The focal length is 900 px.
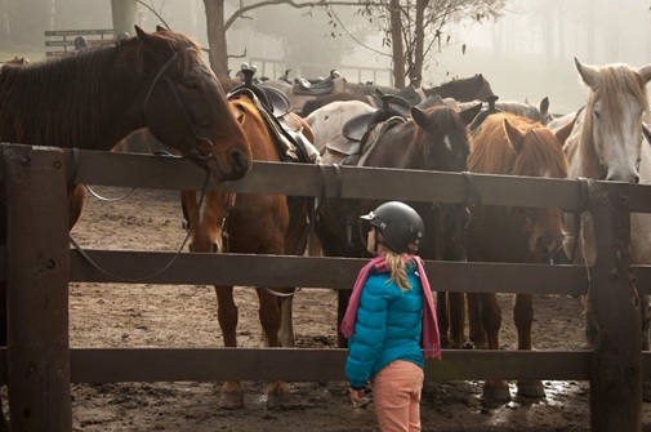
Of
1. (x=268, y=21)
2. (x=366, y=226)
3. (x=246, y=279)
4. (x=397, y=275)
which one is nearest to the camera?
(x=397, y=275)

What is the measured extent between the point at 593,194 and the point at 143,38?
2.74 meters

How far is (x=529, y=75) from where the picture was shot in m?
77.3

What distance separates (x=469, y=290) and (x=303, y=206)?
266 centimetres

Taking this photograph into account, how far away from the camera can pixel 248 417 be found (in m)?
5.93

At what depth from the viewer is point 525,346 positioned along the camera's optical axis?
22.6ft

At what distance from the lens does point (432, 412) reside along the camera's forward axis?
247 inches

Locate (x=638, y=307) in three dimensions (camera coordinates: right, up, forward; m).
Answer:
(1.84, -0.54, 5.32)

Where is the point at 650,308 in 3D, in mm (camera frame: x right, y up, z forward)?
(2459, -703, 6854)

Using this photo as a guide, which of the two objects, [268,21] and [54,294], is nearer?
[54,294]

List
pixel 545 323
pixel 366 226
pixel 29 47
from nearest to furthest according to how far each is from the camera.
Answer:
pixel 366 226 < pixel 545 323 < pixel 29 47

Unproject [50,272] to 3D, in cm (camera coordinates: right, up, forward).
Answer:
(-126, -26, 409)

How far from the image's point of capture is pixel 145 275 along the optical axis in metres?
4.42

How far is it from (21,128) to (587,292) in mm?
3401

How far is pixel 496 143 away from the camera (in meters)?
7.12

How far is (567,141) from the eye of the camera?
7947 mm

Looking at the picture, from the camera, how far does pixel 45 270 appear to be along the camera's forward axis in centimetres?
408

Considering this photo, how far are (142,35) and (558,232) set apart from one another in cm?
333

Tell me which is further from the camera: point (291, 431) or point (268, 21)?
point (268, 21)

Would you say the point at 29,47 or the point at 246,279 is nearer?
the point at 246,279

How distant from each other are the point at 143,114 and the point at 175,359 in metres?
1.37

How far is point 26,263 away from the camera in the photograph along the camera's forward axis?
4.04 m

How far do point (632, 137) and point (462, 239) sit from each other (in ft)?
4.75
